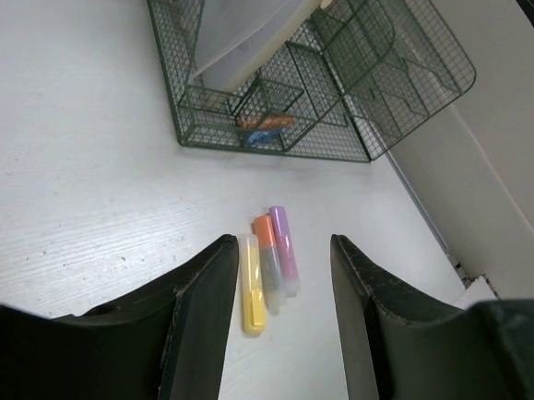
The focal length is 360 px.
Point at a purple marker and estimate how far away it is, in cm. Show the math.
Pixel: (278, 214)
Edges: (276, 207), (294, 295)
Apparent size = √((294 − 276)² + (295 − 207)²) = 90 px
Actual size ≈ 11.8 cm
Distance = focal length × actual size ÷ apparent size = 360 × 11.8 ÷ 90 = 47.2 cm
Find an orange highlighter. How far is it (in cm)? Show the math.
Pixel: (275, 297)
Edges: (260, 217), (277, 309)
Apparent size = √((277 − 260)² + (309 − 217)²) = 94 px
Actual size ≈ 11.7 cm
Distance = focal length × actual size ÷ apparent size = 360 × 11.7 ÷ 94 = 44.8 cm
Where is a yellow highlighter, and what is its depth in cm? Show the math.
Pixel: (253, 300)
Edges: (249, 234), (255, 333)
Apparent size = √((255 − 249)² + (333 − 234)²) = 99 px
Actual size ≈ 12.0 cm
Distance = focal length × actual size ÷ apparent size = 360 × 12.0 ÷ 99 = 43.6 cm
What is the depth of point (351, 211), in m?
0.613
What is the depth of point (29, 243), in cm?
31.5
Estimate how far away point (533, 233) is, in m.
0.686
